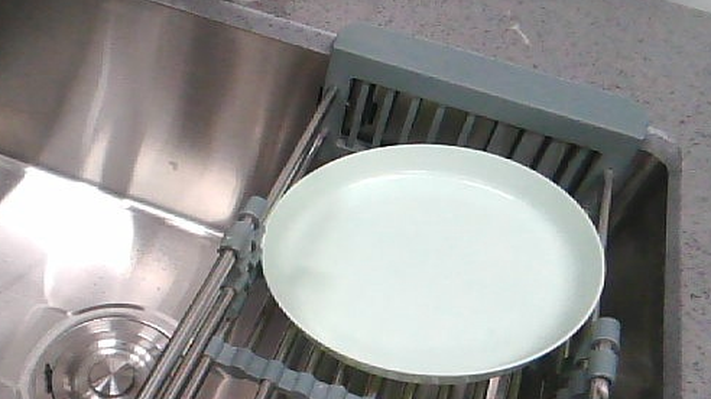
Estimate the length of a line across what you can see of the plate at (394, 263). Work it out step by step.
True span ≈ 17.6 cm
Endpoints: (262, 263), (603, 263)
Span in the image = 603 - 262 = 341 px
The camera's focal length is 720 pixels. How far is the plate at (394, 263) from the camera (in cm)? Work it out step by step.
Depth = focal length * true span / span in the image = 720 * 17.6 / 341 = 37.2 cm
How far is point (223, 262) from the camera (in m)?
0.347
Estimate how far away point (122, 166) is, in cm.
60.4
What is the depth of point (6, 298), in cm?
56.3
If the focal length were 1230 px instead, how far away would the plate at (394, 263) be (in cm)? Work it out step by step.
Depth = focal length * true span / span in the image = 1230 * 17.6 / 341 = 63.5 cm
